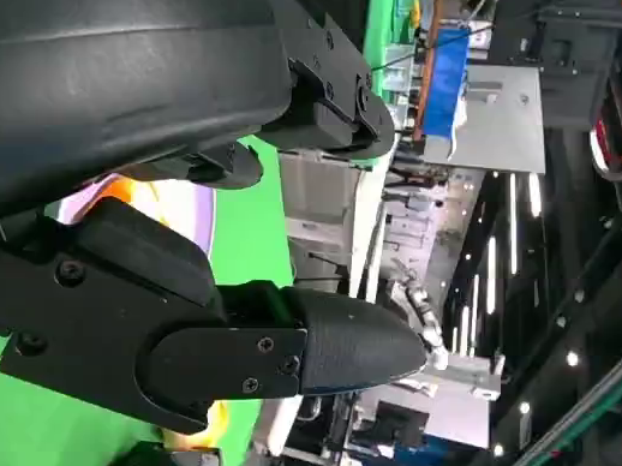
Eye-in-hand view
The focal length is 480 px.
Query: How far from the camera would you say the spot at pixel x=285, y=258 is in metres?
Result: 0.80
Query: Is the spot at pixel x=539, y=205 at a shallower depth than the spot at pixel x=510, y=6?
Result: No
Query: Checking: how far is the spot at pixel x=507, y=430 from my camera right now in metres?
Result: 4.79
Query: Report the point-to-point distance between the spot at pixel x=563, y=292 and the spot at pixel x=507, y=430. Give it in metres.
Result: 1.52
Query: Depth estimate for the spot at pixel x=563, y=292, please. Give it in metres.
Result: 4.72
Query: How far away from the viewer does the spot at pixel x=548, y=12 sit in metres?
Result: 2.12
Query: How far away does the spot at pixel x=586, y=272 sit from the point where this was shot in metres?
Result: 4.27
